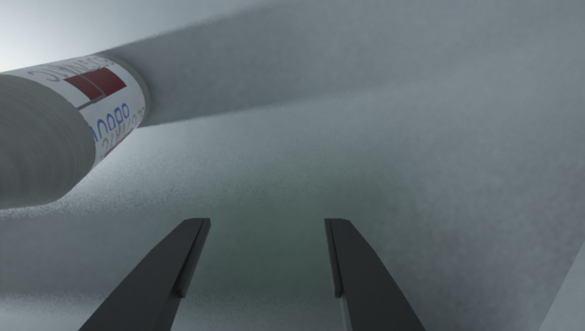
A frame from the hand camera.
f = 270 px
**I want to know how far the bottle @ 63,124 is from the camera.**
13.3 cm

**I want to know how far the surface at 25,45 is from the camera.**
21.5 cm

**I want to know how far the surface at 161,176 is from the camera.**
28.2 cm

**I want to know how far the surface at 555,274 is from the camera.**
47.5 cm

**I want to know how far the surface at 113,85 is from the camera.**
19.0 cm

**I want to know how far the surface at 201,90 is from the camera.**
25.0 cm

